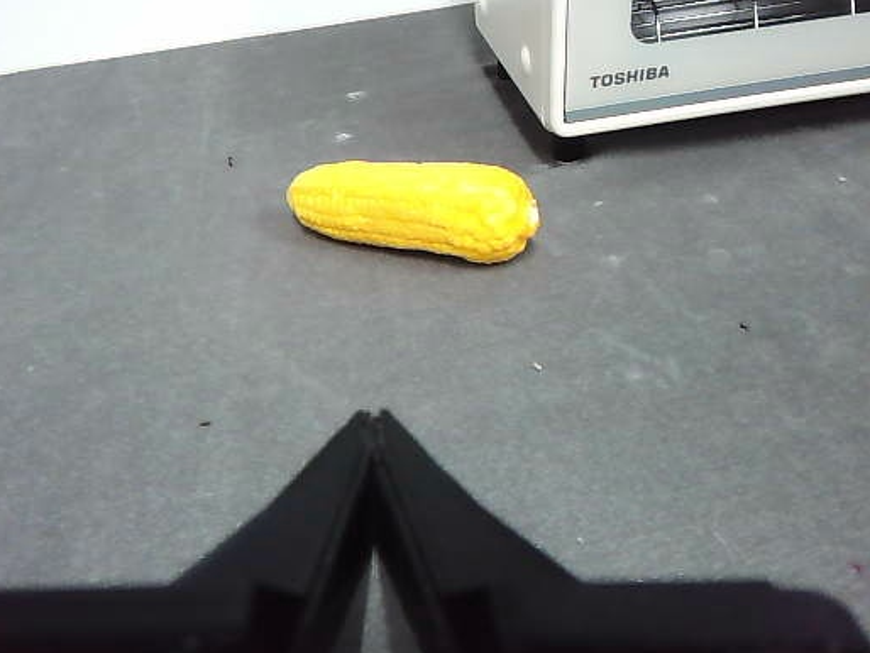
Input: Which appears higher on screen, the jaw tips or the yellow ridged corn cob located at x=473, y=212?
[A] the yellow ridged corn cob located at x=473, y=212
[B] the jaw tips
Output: [A] the yellow ridged corn cob located at x=473, y=212
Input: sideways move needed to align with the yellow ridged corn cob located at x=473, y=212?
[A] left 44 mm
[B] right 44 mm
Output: [B] right 44 mm
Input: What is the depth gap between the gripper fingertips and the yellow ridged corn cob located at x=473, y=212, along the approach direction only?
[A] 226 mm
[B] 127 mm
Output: [A] 226 mm
